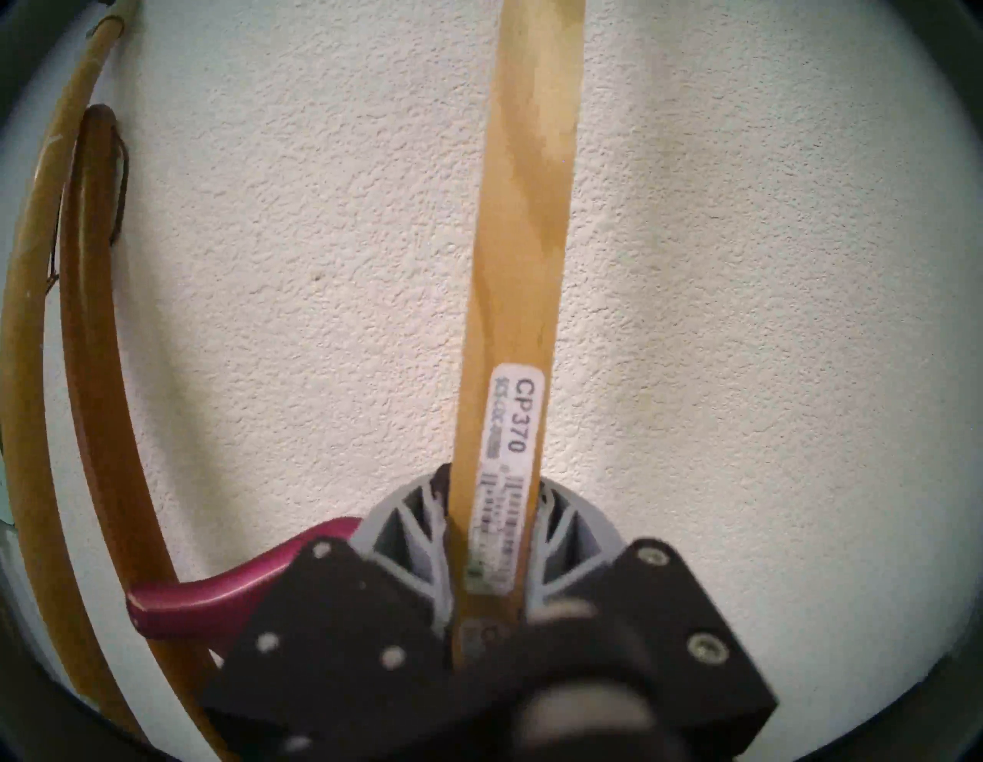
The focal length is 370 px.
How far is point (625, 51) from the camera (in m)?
0.152
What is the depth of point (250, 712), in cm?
4.1
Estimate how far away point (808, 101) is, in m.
0.149
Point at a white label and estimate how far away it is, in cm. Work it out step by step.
Location: (517, 387)
Edge pixels: (477, 476), (530, 483)
Size in the image = √((530 - 477)² + (483 - 476)²) = 53 px
Physical size ≈ 1.2 cm
Depth = focal length × physical size / size in the image = 370 × 1.2 / 53 = 8.4 cm
